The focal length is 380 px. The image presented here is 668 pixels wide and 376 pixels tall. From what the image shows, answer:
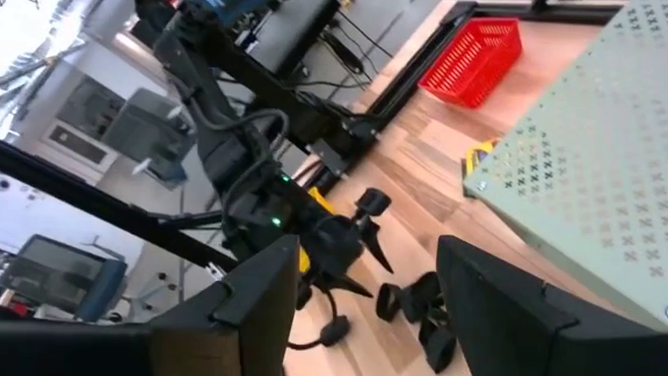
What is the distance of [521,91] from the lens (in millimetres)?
574

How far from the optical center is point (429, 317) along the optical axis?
452 mm

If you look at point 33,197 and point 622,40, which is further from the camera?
point 33,197

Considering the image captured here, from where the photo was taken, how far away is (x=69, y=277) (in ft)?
10.09

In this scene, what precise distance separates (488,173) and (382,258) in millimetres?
196

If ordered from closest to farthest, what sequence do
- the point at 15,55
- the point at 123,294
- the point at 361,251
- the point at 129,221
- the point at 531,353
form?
the point at 531,353, the point at 361,251, the point at 129,221, the point at 123,294, the point at 15,55

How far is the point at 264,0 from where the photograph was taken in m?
1.01

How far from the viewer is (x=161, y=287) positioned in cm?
350.3

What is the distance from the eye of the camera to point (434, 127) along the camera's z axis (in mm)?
674

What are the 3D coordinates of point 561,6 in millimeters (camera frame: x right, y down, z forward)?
(359, -286, 589)

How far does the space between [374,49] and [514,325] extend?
3309 millimetres

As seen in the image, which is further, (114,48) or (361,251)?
(114,48)

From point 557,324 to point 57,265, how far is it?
3.86m

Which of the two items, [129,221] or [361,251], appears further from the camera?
[129,221]

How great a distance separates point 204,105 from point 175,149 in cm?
342.6

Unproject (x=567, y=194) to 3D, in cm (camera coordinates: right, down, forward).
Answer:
(18.5, 0.5, 29.7)

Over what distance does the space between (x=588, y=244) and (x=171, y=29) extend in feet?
1.66

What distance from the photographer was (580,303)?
0.217 feet

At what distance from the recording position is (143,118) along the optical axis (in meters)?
3.51

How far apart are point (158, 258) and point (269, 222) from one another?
13.173 feet

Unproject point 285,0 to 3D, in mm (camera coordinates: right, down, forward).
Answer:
(-191, -741, 1483)

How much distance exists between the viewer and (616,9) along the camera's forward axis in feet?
1.68

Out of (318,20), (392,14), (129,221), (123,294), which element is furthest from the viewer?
(123,294)
